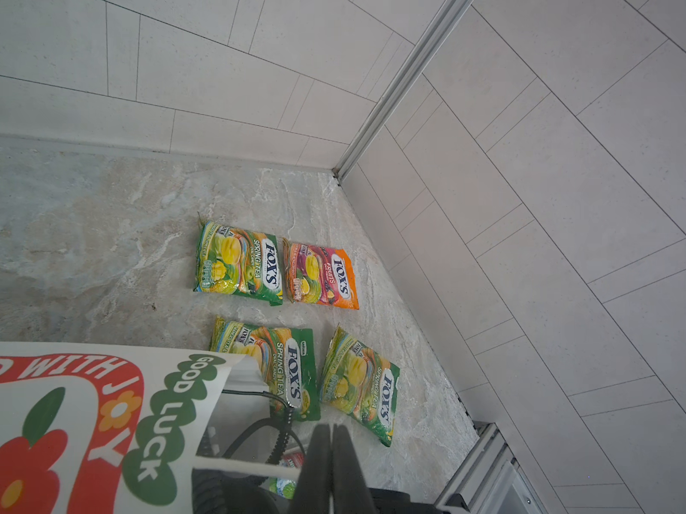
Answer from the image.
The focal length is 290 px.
In terms of distance to the camera, between pixel [351, 205] and pixel [416, 128] the larger belongs to pixel [351, 205].
The range from the camera to pixel [354, 433] is 458 mm.
The distance between the lens and pixel [217, 219] is 521 mm.
As far as I can tell, pixel [316, 137] is 744 mm from the camera.
The camera sees pixel [317, 289] at a depth of 528 mm.
Pixel [333, 306] has a depth from the camera of 573 mm.
The distance separating pixel [317, 289] and pixel [351, 205] is roughly 415 mm.
